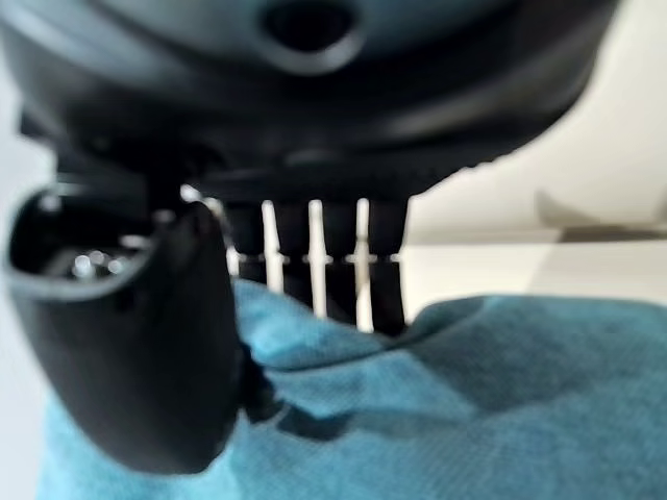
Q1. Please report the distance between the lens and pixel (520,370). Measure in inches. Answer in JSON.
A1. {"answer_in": 3.7}

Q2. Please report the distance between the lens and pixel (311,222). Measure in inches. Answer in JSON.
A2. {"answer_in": 4.8}

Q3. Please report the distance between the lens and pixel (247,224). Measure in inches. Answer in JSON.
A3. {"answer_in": 4.4}

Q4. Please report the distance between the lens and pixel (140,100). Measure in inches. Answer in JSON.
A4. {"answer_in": 1.9}

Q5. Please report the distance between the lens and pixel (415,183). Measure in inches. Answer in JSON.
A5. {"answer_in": 3.2}

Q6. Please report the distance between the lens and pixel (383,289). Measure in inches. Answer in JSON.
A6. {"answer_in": 5.2}

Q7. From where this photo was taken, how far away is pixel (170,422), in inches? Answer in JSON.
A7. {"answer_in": 3.1}

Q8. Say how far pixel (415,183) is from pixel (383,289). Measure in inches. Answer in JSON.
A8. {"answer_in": 2.4}

